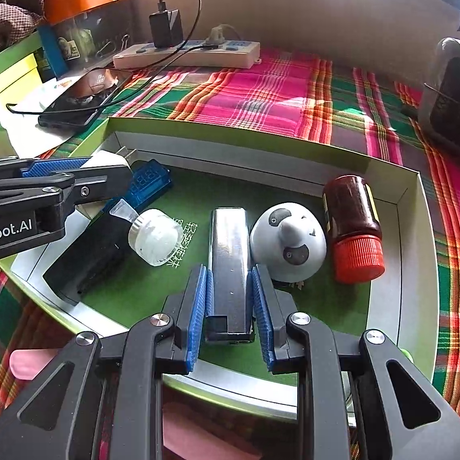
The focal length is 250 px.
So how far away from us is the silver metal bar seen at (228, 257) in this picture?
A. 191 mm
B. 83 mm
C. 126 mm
C. 126 mm
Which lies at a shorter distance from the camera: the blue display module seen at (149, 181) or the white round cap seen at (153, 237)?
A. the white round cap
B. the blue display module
A. the white round cap
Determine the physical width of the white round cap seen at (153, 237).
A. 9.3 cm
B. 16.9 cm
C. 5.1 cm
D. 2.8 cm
D. 2.8 cm
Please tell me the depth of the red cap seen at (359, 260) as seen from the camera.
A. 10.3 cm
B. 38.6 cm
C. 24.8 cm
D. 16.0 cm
A. 10.3 cm
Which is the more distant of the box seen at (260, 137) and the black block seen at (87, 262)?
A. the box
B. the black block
A. the box
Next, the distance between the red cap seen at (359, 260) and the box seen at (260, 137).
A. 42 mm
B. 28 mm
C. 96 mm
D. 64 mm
C. 96 mm
